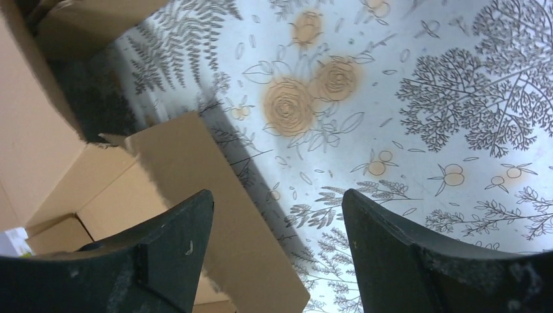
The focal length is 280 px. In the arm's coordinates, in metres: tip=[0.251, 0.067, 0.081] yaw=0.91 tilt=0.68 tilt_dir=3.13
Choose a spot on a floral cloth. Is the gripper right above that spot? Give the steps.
Floral cloth: pixel (381, 97)
Spot straight below the gripper: (322, 152)
Error right in the picture ≈ 0.037 m
Error up in the picture ≈ 0.043 m
Picture right, in the arm's axes = (cos(yaw), sin(yaw)) = (cos(0.91), sin(0.91)) = (0.614, 0.790)
Picture up, in the arm's axes = (-sin(yaw), cos(yaw)) = (-0.790, 0.614)
Move = error right × picture right + error up × picture up = 0.037 × (0.614, 0.790) + 0.043 × (-0.790, 0.614) = (-0.011, 0.056) m
Target = tip + move = (0.251, 0.067) + (-0.011, 0.056) = (0.240, 0.123) m
Length of the move = √((-0.011)² + 0.056²) = 0.057 m
Lined up (within 0.02 m)? 0.057 ≥ 0.02, so no
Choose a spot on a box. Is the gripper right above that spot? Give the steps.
Box: pixel (83, 189)
Spot straight below the gripper: (322, 152)
Error right in the picture ≈ -0.255 m
Error up in the picture ≈ -0.065 m
Picture right, in the arm's axes = (cos(yaw), sin(yaw)) = (cos(0.91), sin(0.91)) = (0.614, 0.790)
Picture up, in the arm's axes = (-sin(yaw), cos(yaw)) = (-0.790, 0.614)
Move = error right × picture right + error up × picture up = -0.255 × (0.614, 0.790) + (-0.065) × (-0.790, 0.614) = (-0.105, -0.241) m
Target = tip + move = (0.251, 0.067) + (-0.105, -0.241) = (0.146, -0.174) m
Length of the move = √((-0.105)² + (-0.241)²) = 0.263 m
Lined up (within 0.02 m)? 0.263 ≥ 0.02, so no
